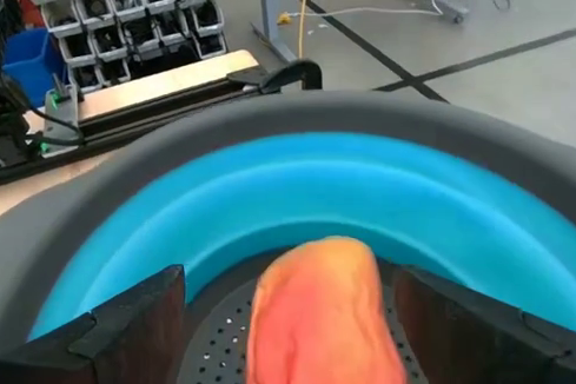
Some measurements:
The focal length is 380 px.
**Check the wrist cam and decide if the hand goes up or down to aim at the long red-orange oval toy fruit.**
Down

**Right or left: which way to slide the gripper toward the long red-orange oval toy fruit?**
Right

